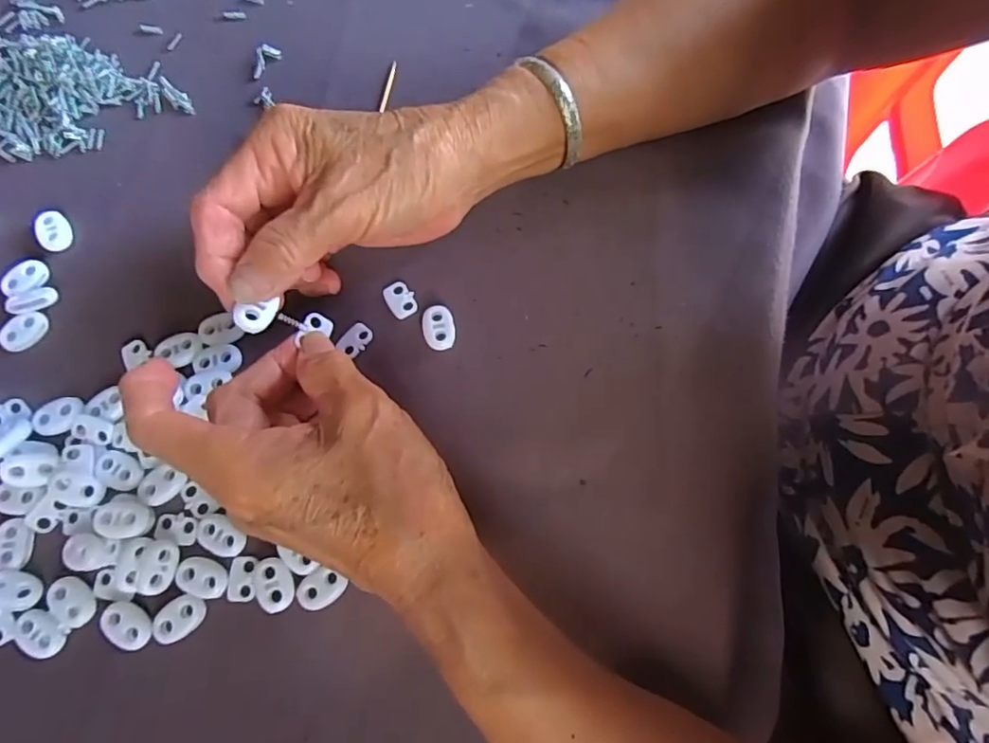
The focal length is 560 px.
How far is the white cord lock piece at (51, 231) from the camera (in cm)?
29.3
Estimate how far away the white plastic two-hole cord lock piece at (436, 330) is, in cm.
27.6
